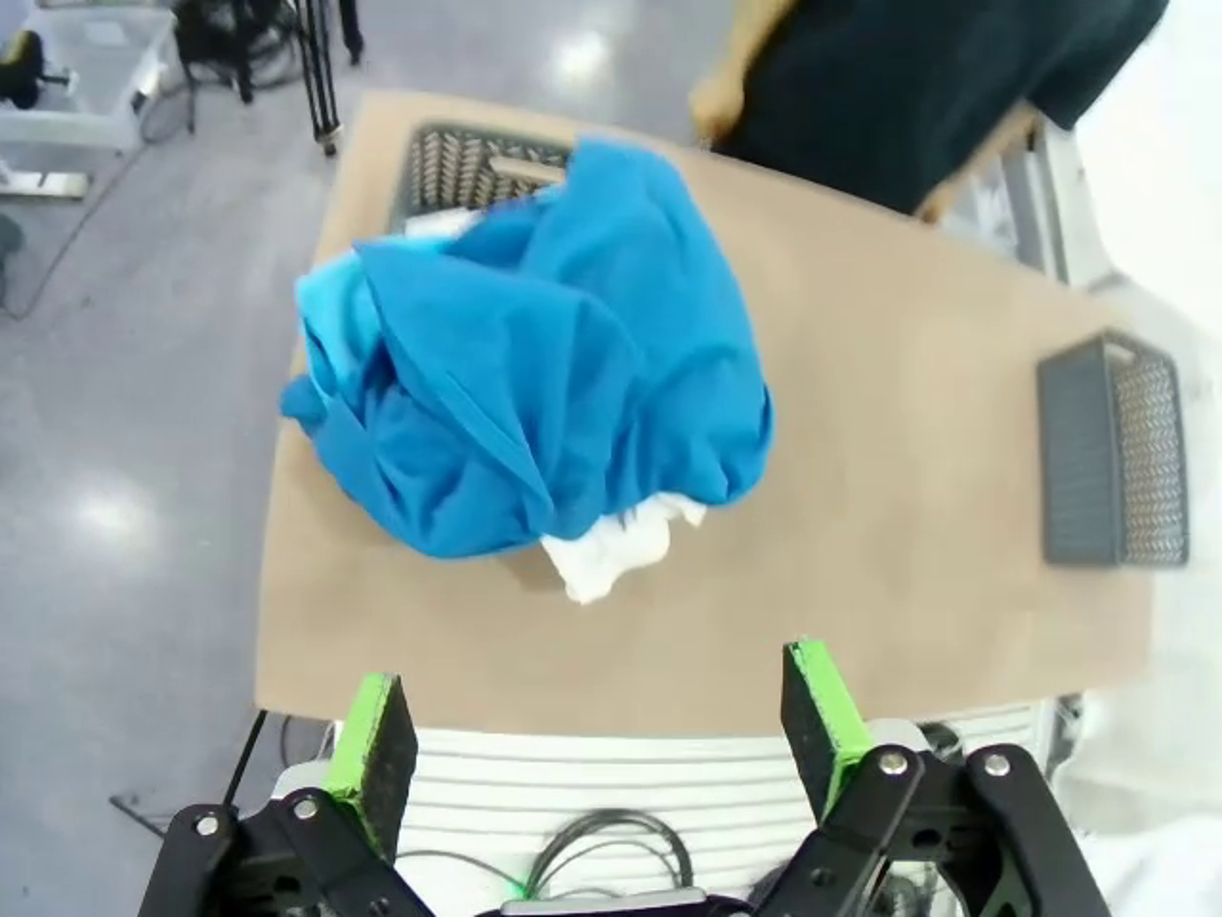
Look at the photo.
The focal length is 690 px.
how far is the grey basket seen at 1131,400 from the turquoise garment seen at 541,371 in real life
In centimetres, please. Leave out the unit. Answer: 95.7
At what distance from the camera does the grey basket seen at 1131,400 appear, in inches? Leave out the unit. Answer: 32.5
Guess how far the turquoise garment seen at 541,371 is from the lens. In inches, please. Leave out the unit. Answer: 12.5
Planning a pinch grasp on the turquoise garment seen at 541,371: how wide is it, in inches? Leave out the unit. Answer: 7.7
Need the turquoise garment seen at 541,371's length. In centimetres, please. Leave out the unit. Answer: 28.8
